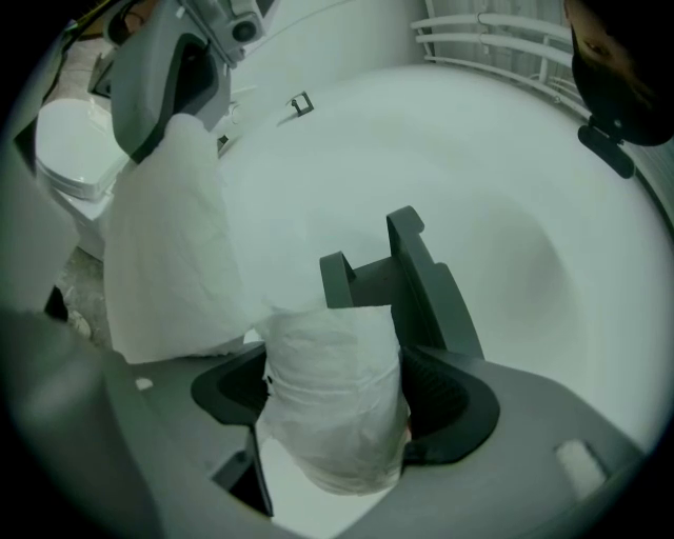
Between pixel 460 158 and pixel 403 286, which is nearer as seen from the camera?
pixel 403 286

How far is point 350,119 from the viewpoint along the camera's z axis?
0.437 metres

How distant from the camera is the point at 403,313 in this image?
0.577 feet

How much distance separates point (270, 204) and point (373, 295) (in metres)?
0.325

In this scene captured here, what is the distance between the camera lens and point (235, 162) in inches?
26.76

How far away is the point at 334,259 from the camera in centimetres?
15.8

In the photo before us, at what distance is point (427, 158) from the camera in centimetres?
25.7

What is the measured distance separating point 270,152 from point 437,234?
68.3cm

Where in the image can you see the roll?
[331,405]

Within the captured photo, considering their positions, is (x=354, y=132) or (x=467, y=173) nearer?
(x=467, y=173)

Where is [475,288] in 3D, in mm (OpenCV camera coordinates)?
(167, 27, 159)

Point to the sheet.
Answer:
[174,253]

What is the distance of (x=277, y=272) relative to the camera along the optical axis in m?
0.267

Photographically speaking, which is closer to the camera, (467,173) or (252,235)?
(467,173)

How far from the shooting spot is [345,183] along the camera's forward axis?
295 mm

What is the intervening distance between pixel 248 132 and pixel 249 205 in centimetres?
130.8

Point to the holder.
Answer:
(405, 277)

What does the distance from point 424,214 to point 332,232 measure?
149 mm

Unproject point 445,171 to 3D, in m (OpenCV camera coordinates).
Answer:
(0.196, -0.176, 0.232)

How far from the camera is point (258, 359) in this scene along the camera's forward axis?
63mm
